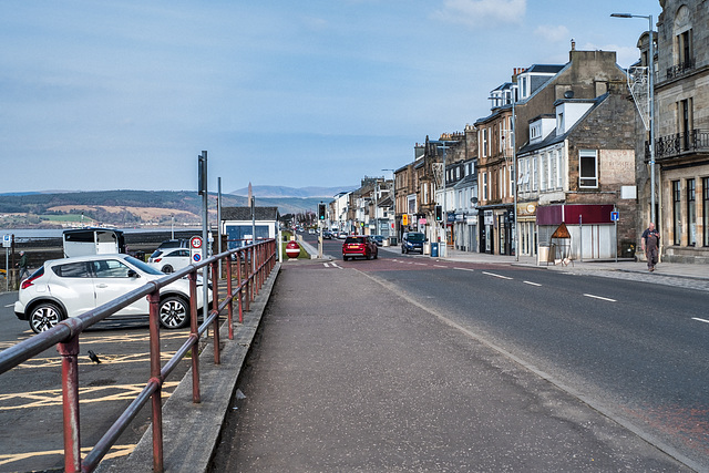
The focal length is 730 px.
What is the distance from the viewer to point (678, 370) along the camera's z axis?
826 cm

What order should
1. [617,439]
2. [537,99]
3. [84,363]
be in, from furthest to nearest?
[537,99] > [617,439] > [84,363]

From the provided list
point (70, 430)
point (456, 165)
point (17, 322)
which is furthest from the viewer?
point (456, 165)

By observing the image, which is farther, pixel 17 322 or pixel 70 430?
pixel 17 322

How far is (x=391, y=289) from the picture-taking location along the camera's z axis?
20.5 meters

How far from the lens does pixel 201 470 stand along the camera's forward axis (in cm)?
437

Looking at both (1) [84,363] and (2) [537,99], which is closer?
(1) [84,363]

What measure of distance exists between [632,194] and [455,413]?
3784cm

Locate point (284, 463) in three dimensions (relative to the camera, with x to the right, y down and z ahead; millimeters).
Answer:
(-483, 1558, 5008)

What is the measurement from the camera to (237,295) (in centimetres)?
1116

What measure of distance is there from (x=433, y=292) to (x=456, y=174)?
5713 cm

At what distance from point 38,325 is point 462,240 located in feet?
198

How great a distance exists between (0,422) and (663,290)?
768 inches

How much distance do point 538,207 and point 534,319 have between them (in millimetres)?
37763

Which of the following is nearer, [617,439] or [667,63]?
[617,439]

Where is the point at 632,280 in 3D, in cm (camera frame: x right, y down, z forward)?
(951, 152, 2503)

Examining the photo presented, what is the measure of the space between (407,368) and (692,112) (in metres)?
29.7

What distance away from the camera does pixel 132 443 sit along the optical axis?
5.41 m

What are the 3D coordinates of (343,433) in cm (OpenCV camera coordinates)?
(-8, 155, 573)

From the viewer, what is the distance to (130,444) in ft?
17.6

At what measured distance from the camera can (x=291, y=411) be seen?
649 cm

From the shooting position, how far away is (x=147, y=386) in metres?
4.17

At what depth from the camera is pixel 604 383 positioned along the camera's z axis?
762 centimetres
